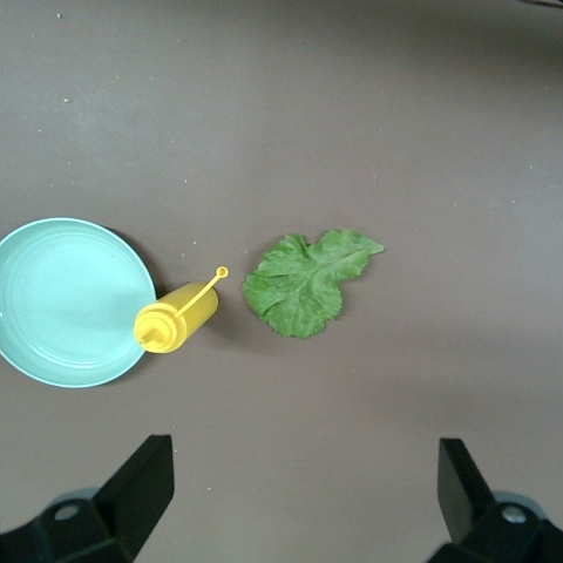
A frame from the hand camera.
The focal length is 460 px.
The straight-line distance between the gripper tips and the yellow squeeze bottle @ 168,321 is 0.273 meters.
